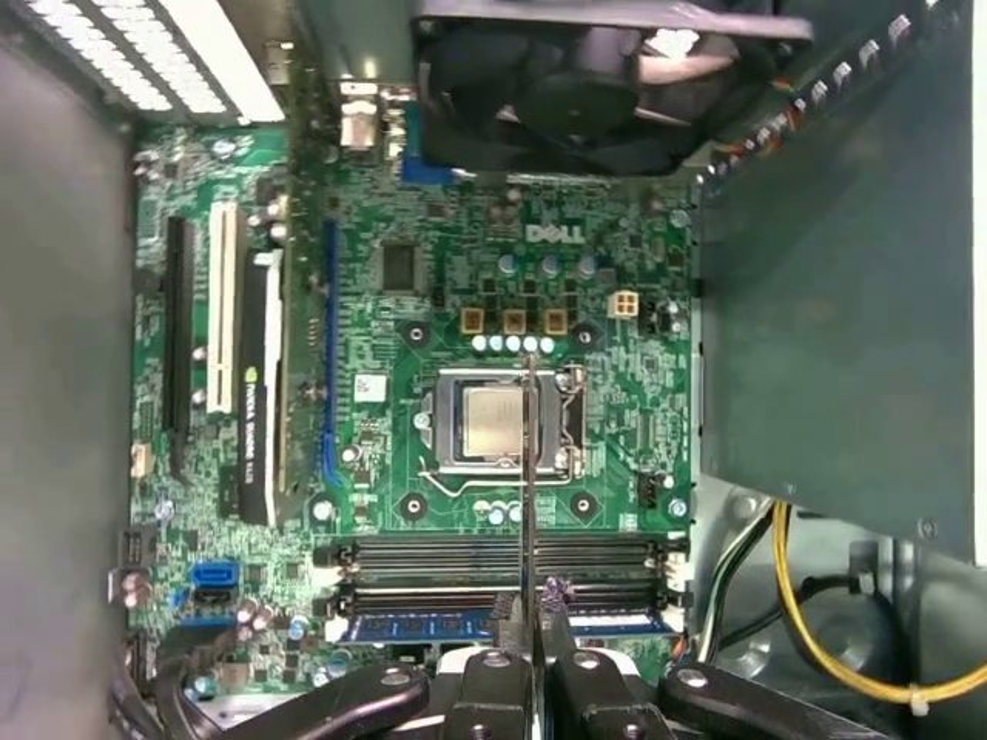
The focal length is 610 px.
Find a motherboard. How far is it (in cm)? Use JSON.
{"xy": [355, 307], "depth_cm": 26.7}
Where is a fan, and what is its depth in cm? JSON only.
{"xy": [571, 88], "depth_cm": 16.7}
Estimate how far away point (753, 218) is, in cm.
24.1
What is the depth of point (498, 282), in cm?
27.2
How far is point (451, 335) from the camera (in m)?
0.27
